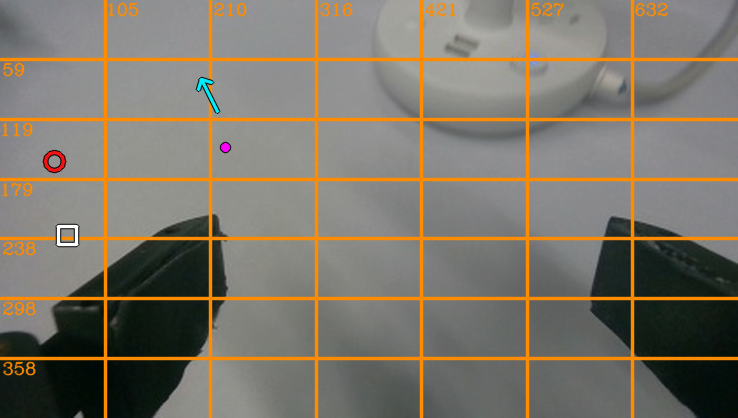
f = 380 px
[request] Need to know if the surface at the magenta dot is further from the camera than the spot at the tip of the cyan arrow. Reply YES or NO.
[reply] NO
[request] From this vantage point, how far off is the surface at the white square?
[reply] 17.3 centimeters
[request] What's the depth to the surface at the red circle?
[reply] 19.9 centimeters
